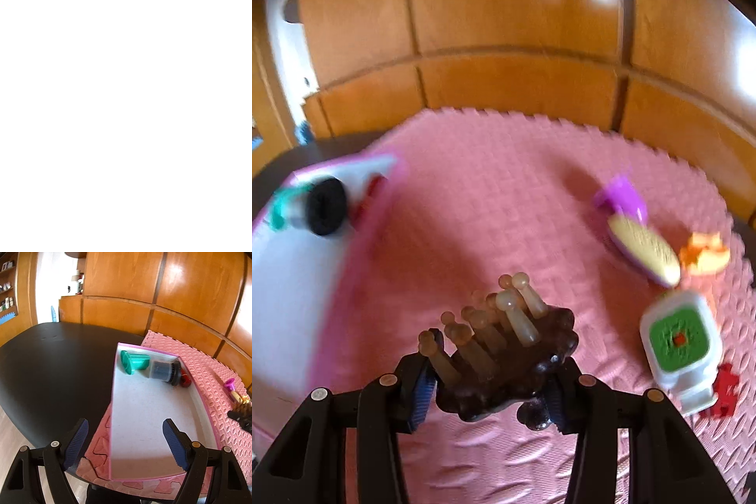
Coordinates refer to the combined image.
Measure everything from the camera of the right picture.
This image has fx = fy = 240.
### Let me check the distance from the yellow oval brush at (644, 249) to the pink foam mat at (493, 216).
13.0cm.

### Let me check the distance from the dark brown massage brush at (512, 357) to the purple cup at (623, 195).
17.7cm.

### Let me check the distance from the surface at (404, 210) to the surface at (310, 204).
9.6cm.

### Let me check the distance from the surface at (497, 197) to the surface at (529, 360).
17.5cm.

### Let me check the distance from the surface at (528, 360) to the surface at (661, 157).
40.8cm.

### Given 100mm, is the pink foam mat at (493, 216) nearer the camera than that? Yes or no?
No.

